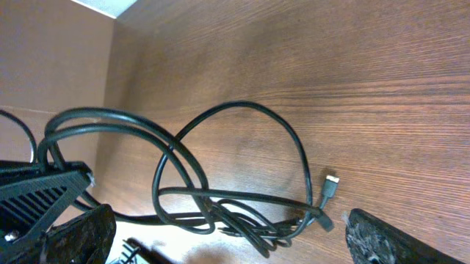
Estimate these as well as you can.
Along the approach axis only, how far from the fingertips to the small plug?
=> 16.7 cm ahead.
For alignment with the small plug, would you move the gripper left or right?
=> Should be right.
